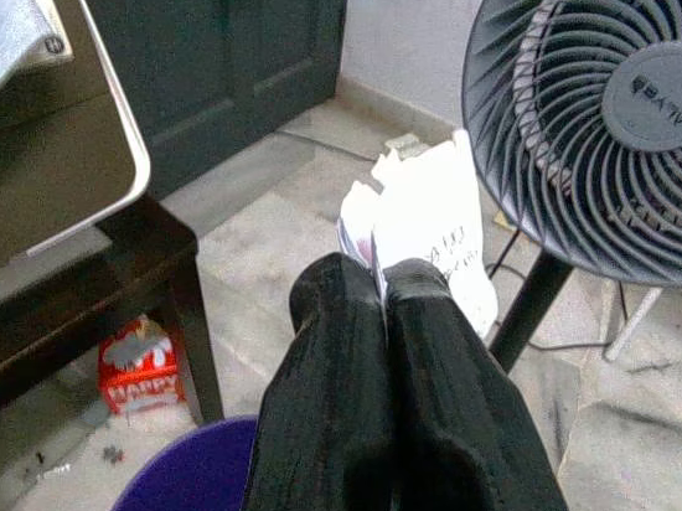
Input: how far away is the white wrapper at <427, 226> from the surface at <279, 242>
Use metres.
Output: ~1.002m
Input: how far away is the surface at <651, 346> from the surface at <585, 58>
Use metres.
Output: ~0.880m
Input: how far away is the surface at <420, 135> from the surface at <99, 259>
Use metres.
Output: ~1.078m
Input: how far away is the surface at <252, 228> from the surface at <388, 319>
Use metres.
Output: ~1.061m
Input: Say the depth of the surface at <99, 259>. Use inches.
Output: ~19.4in
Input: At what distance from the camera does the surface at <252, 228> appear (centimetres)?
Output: ~111.8cm
